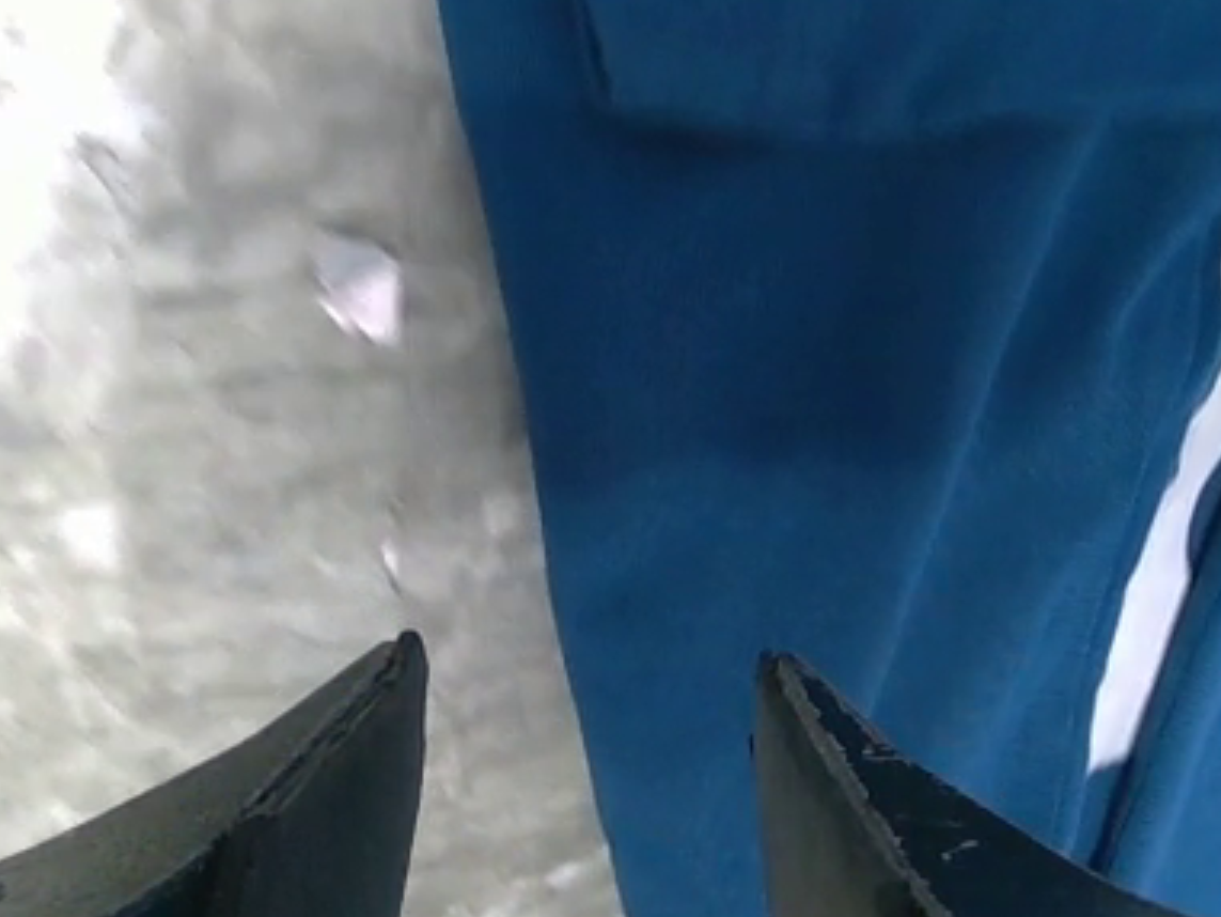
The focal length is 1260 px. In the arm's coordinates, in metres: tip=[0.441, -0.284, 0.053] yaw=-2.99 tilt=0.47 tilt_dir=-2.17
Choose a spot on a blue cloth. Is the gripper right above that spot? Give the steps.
Blue cloth: pixel (879, 68)
Going straight down, the gripper lands at: (513, 520)
Error right in the picture ~ 0.045 m
Error up in the picture ~ 0.062 m
Picture right, in the arm's axes = (cos(yaw), sin(yaw)) = (cos(-2.99), sin(-2.99)) = (-0.989, -0.151)
Picture up, in the arm's axes = (-sin(yaw), cos(yaw)) = (0.151, -0.989)
Move = error right * picture right + error up * picture up = 0.045 * (-0.989, -0.151) + 0.062 * (0.151, -0.989) = (-0.035, -0.068) m
New position = tip + move = (0.441, -0.284) + (-0.035, -0.068) = (0.406, -0.352) m
Distance to move = sqrt((-0.035)**2 + (-0.068)**2) = 0.076 m
Lined up (within 0.02 m)? 0.076 >= 0.02, so no
